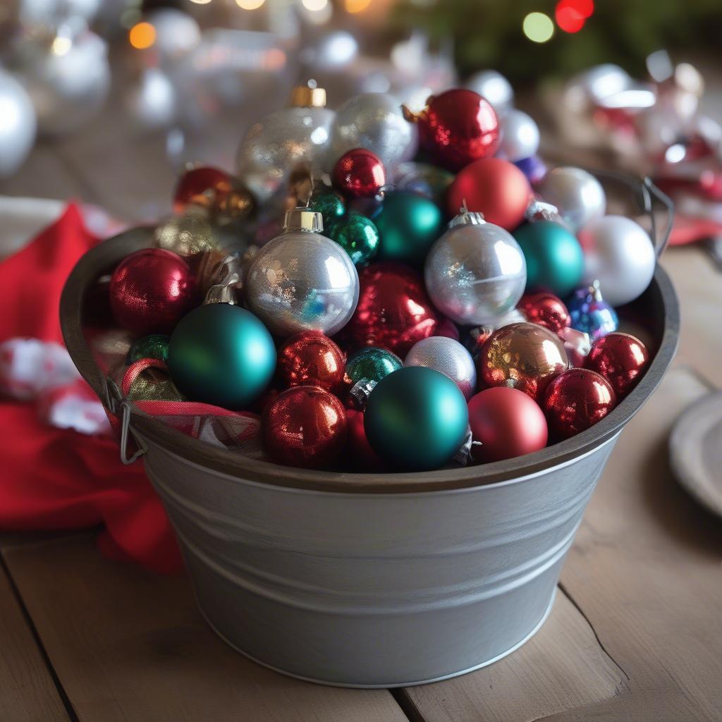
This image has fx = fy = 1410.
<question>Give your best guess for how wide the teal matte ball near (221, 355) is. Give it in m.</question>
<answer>0.061 meters</answer>
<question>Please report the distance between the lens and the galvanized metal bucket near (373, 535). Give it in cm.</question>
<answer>75.1 centimeters</answer>
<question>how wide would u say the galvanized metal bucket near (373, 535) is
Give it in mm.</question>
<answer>316 millimeters</answer>
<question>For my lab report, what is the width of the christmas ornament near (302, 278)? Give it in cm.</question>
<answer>6.6 centimeters</answer>
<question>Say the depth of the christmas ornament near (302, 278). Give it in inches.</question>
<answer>31.9 inches</answer>
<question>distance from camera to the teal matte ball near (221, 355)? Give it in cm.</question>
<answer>78.6 centimeters</answer>
